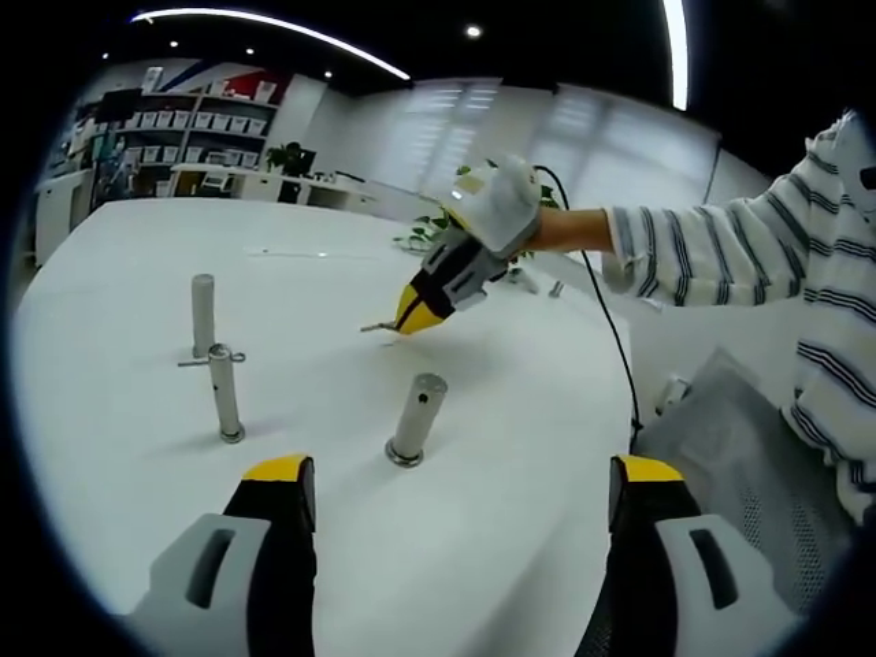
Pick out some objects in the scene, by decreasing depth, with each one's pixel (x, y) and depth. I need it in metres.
1. white box: [248, 159]; 3.114 m
2. white window blind: [433, 134]; 3.065 m
3. green potted plant: [426, 230]; 0.818 m

